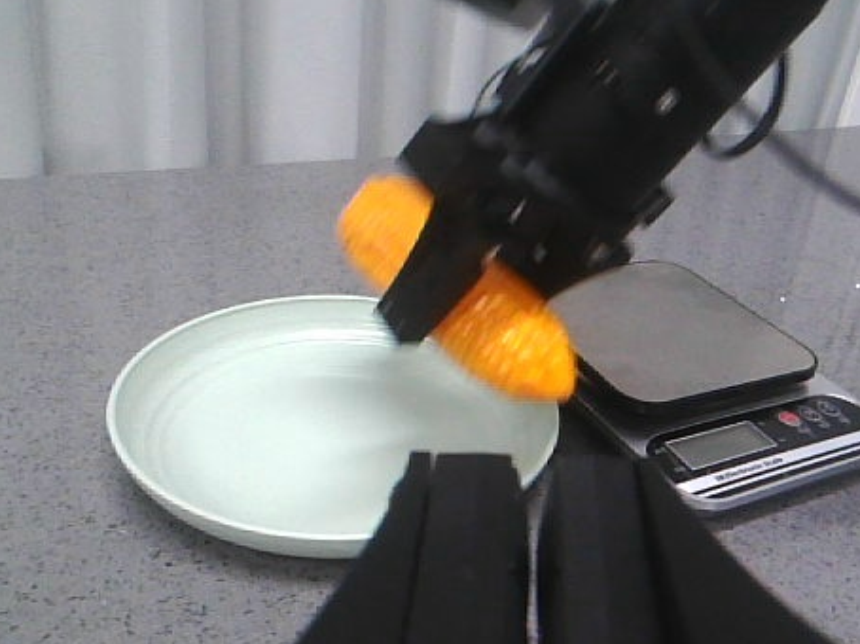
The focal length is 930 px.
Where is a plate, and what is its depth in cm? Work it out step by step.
Position in the image: (269, 419)
Endpoints: (108, 426), (557, 426)
Apparent size = 557 − 108 = 449 px
Real size ≈ 19.1 cm
Depth = focal length × real size / apparent size = 930 × 19.1 / 449 = 39.6 cm
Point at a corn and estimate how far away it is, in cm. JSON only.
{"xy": [502, 330], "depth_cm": 36.7}
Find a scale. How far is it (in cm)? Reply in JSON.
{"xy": [696, 385], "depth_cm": 46.1}
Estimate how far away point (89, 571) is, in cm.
34.6
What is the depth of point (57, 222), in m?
0.614
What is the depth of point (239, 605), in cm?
34.0
